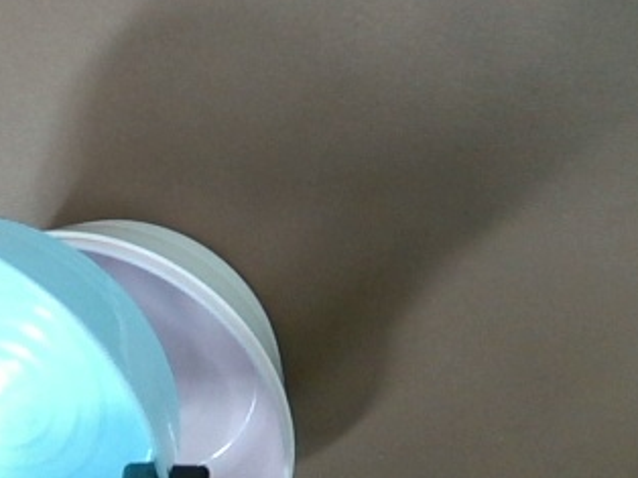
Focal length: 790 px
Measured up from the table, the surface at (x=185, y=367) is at 17mm.
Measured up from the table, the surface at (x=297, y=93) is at 0mm.
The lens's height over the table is 218mm.
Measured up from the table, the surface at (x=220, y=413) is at 19mm.
